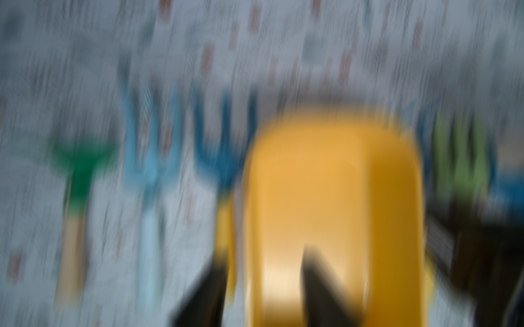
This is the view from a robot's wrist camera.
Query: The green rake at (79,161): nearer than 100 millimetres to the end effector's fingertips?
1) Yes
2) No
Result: 2
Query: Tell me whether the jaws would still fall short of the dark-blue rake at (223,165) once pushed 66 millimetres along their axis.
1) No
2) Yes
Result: 2
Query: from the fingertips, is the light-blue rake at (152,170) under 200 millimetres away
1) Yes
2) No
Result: 1
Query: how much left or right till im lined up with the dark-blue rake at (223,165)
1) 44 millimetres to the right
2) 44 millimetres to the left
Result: 2
